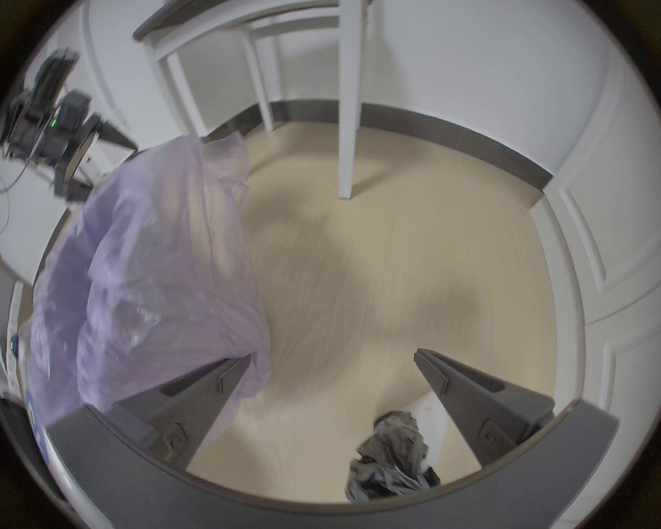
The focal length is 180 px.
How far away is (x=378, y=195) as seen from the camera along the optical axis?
38.3cm

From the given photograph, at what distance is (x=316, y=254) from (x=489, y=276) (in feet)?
1.146

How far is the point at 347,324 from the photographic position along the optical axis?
262 millimetres

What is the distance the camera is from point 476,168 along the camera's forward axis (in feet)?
1.473

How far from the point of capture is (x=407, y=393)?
21.1 centimetres

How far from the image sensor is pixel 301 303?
0.279 meters

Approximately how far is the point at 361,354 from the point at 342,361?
1.18 inches

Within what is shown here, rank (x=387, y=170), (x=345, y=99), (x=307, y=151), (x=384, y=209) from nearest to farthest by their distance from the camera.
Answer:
1. (x=345, y=99)
2. (x=384, y=209)
3. (x=387, y=170)
4. (x=307, y=151)

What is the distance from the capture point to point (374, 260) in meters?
0.310

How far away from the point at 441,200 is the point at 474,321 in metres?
0.284

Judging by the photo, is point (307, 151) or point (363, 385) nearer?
point (363, 385)

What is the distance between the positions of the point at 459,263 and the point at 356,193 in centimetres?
26.3

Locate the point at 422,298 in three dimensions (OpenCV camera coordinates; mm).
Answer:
(154, 55, 274)

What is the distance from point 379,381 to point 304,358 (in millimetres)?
114

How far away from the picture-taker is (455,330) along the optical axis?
24.6cm

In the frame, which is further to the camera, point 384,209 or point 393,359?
point 384,209

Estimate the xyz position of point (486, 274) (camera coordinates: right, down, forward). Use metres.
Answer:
(0.314, 0.019, 0.286)

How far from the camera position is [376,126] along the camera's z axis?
1.741ft

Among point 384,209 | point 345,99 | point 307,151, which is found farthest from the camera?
point 307,151

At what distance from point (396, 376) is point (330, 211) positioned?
321 mm

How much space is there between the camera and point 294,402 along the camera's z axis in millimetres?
212

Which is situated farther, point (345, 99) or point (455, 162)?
point (455, 162)

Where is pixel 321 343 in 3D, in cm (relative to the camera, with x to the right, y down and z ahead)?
(-1.3, 11.6, 25.1)
